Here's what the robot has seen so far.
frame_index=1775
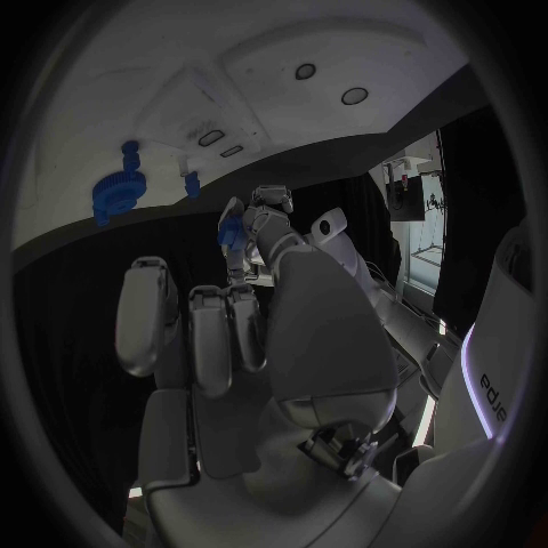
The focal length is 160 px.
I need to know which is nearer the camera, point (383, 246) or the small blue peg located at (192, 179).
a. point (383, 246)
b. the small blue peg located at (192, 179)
b
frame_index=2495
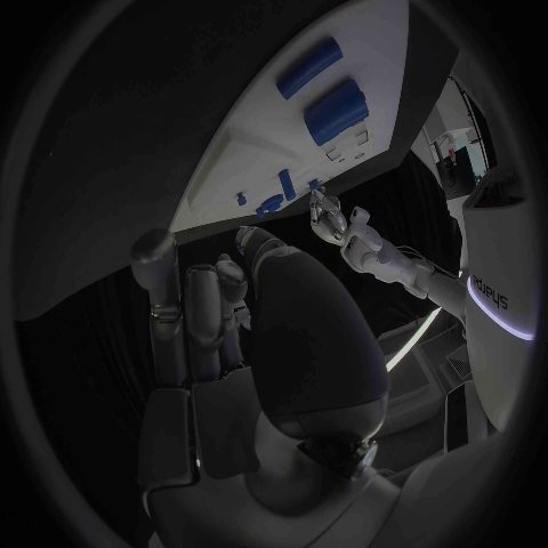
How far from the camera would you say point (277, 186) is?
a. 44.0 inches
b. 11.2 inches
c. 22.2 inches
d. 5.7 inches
b
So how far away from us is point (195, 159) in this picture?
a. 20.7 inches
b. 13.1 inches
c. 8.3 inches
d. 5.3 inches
d
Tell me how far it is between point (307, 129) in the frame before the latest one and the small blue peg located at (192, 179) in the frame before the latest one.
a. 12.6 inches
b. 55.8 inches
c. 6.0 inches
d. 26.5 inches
c
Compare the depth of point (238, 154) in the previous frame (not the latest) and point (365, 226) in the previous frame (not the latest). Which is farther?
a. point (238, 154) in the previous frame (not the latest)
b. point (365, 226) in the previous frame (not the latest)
b
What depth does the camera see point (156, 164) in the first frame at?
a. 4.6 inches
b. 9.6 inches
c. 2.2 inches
a
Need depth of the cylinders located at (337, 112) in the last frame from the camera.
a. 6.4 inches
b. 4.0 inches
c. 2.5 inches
b
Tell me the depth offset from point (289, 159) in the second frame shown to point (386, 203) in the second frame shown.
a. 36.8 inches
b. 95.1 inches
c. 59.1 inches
a
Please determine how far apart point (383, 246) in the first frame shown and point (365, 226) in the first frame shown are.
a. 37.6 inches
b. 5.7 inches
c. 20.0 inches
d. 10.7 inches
d
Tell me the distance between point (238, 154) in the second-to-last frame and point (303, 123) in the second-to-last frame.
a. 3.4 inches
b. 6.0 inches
a
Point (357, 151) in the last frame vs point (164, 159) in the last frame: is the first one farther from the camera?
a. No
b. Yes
b
